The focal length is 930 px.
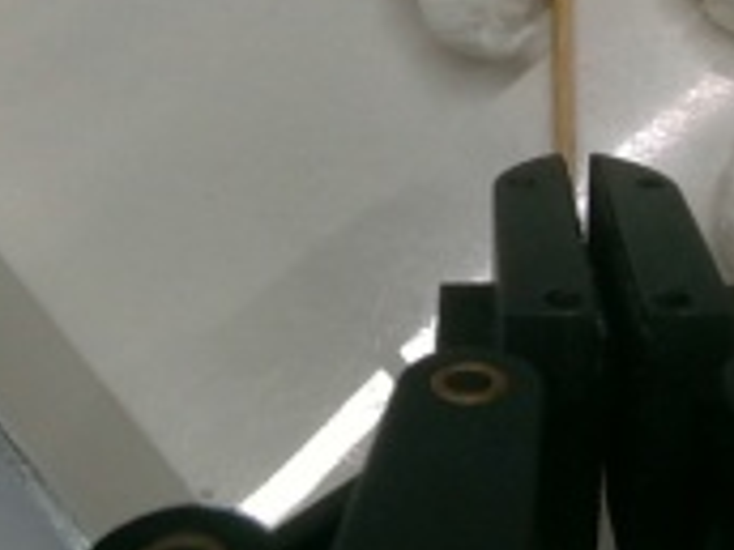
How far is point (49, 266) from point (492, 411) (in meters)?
0.074

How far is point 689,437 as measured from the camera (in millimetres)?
73

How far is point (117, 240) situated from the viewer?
122 millimetres

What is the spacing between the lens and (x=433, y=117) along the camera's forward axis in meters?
0.122

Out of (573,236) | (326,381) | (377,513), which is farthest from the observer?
(326,381)

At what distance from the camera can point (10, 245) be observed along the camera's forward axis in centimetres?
12.3

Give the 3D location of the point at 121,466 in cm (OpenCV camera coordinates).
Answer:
(-2.6, 2.1, 10.9)

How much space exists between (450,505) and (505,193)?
0.136 feet

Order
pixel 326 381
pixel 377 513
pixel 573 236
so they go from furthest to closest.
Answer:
pixel 326 381, pixel 573 236, pixel 377 513

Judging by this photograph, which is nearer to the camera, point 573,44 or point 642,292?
point 642,292

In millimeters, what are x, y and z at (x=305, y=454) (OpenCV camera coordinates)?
(-7, 20, 111)

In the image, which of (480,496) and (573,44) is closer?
(480,496)

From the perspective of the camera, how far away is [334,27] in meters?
0.128

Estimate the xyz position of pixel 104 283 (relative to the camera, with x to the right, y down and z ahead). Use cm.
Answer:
(-3.2, 0.1, 12.0)

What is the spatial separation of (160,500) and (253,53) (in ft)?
0.194

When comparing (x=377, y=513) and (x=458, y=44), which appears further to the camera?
(x=458, y=44)

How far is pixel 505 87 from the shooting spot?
0.122m

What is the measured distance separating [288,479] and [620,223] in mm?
50

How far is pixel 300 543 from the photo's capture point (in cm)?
6.5

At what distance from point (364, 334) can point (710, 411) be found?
0.169ft

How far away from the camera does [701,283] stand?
0.075 meters

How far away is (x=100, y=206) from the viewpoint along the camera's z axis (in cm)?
12.3

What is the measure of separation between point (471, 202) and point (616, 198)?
0.033m
